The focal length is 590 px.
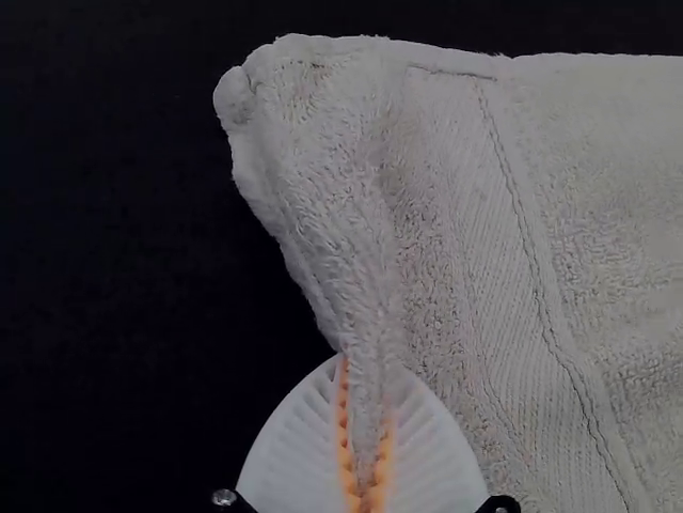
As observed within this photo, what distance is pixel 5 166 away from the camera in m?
0.149
